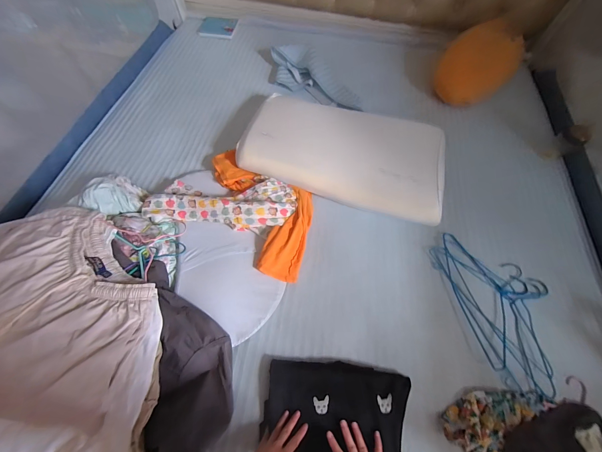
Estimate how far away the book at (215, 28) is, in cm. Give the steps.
Edge pixels: (200, 25), (235, 29)
Real span ~ 17.7 cm
Apparent span = sqrt((235 - 200)**2 + (29 - 25)**2) = 35 px
Focal length ~ 250 px
Depth = focal length * real span / apparent span = 250 * 17.7 / 35 = 126.4 cm
